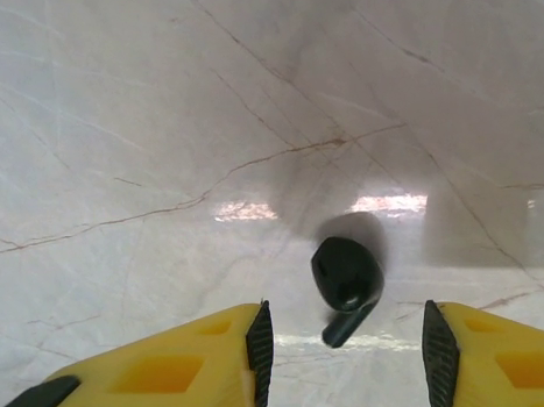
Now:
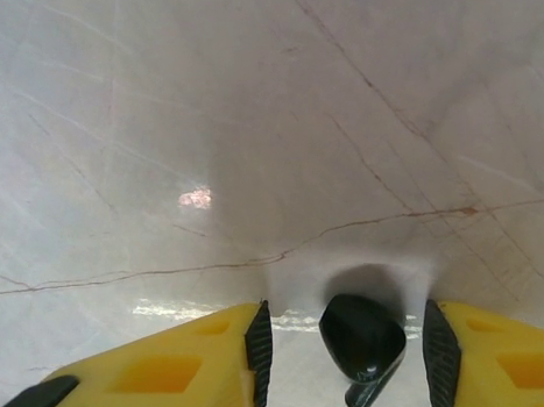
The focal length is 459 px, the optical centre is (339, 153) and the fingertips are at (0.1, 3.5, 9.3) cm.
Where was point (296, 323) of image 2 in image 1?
[225, 258]
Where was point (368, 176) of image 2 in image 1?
[253, 119]
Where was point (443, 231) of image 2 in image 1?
[322, 163]
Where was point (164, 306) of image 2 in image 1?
[121, 253]
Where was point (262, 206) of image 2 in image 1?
[178, 154]
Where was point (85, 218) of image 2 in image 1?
[50, 178]
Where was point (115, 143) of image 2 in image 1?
[62, 112]
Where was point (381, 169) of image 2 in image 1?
[261, 112]
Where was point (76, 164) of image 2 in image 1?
[36, 133]
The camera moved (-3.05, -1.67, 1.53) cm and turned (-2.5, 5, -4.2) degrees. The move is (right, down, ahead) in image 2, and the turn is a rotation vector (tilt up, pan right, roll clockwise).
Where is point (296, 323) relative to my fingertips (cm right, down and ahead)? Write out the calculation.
Same point in image 1: (225, 258)
Lens distortion: small
Without the rotation = (225, 258) rotated by (2.5, -5, 4.2) degrees = (176, 229)
Parallax in x = 176 − 296 = -120 px
Pixels from centre = 176 − 339 = -163 px
Depth = (focal length × move right − pixels from centre × move ahead) ÷ parallax = (459 × (-3.05) − (-163) × 1.53) ÷ (-120) = (-1399.95 − (-249.39)) ÷ (-120) = -1150.56 ÷ (-120) = 9.6 cm
Right of the camera = (x − centre x) × depth ÷ focal length = (296 − 339) × 9.6 ÷ 459 = -0.9 cm
Down from the camera = (y − centre y) × depth ÷ focal length = (323 − 153) × 9.6 ÷ 459 = 3.6 cm
From the fingertips = (right, down, depth) − fingertips = (-0.9, 3.6, 9.6) − (0.1, 3.5, 9.3) = (-1.0, 0.1, 0.3) cm
If I closed now, would that point be between the fingertips? yes
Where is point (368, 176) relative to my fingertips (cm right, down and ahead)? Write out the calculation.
Same point in image 1: (253, 119)
Lens distortion: small
Without the rotation = (253, 119) rotated by (2.5, -5, 4.2) degrees = (214, 90)
Parallax in x = 214 − 368 = -154 px
Pixels from centre = 214 − 339 = -125 px
Depth = (focal length × move right − pixels from centre × move ahead) ÷ parallax = (459 × (-3.05) − (-125) × 1.53) ÷ (-154) = (-1399.95 − (-191.25)) ÷ (-154) = -1208.7 ÷ (-154) = 7.8 cm
Right of the camera = (x − centre x) × depth ÷ focal length = (368 − 339) × 7.8 ÷ 459 = 0.5 cm
Down from the camera = (y − centre y) × depth ÷ focal length = (176 − 153) × 7.8 ÷ 459 = 0.4 cm
From the fingertips = (right, down, depth) − fingertips = (0.5, 0.4, 7.8) − (0.1, 3.5, 9.3) = (0.4, -3.1, -1.5) cm
If I closed now, would that point be between the fingertips? no
